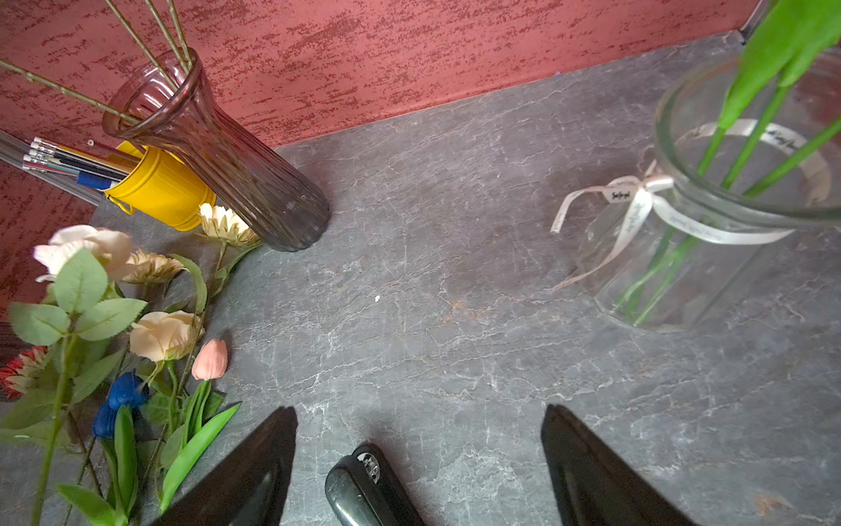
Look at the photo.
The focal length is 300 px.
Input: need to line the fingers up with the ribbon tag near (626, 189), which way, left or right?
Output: right
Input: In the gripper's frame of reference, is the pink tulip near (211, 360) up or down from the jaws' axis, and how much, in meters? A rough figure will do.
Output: 0.17 down
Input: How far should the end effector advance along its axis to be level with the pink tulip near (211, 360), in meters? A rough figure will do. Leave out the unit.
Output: 0.20
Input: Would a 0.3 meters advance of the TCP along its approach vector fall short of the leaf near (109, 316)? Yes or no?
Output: no
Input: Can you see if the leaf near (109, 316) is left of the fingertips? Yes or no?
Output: yes
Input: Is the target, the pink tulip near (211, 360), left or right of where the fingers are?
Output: left
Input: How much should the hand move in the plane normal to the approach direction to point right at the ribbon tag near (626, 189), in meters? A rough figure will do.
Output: 0.14 right, then 0.04 up
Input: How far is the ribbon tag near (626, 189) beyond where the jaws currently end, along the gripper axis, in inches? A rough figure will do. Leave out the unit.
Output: 5
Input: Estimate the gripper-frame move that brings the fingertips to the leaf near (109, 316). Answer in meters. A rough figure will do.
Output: 0.34 left, then 0.11 down, then 0.20 forward
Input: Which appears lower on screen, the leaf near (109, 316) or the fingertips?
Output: the fingertips
